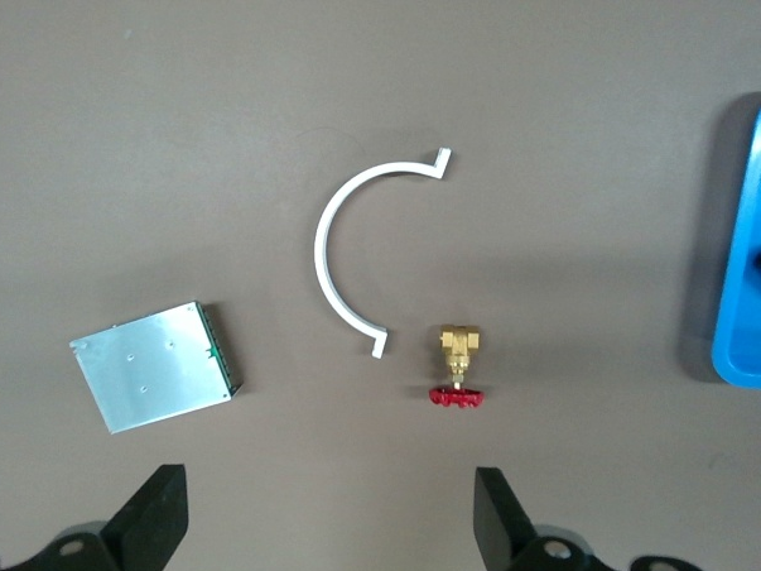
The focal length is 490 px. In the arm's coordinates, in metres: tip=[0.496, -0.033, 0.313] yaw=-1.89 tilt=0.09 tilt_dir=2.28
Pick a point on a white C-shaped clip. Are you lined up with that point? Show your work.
White C-shaped clip: at (377, 334)
Going straight down, the gripper lands at: (364, 323)
Gap right in the picture ≈ 0.012 m
Gap up in the picture ≈ -0.010 m
Picture right, in the arm's axes = (cos(yaw), sin(yaw)) = (cos(-1.89), sin(-1.89)) = (-0.314, -0.949)
Picture up, in the arm's axes = (-sin(yaw), cos(yaw)) = (0.949, -0.314)
Move = gap right × picture right + gap up × picture up = 0.012 × (-0.314, -0.949) + (-0.010) × (0.949, -0.314) = (-0.013, -0.008) m
New position = tip + move = (0.496, -0.033) + (-0.013, -0.008) = (0.483, -0.041) m
Length of the move = √((-0.013)² + (-0.008)²) = 0.015 m
Lined up (within 0.02 m)? 0.015 < 0.02, so yes
